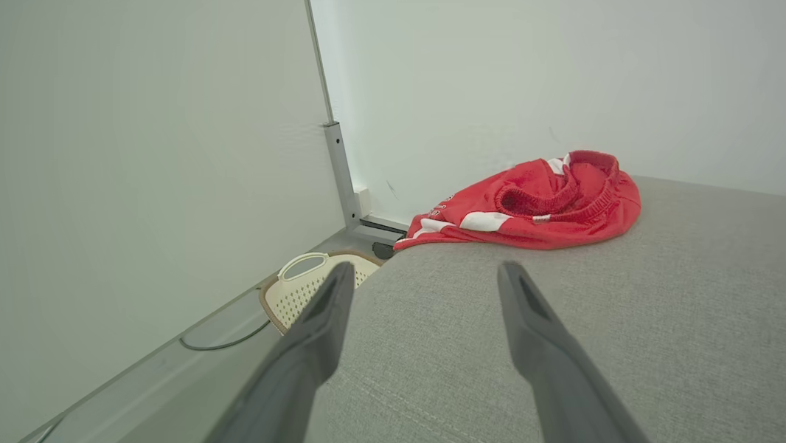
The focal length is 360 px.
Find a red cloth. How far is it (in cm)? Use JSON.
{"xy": [557, 204], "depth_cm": 39.0}
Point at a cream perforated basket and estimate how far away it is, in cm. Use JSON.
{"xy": [288, 292], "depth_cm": 75.2}
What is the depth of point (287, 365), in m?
0.074
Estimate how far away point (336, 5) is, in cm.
87.2
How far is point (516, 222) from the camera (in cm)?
36.5
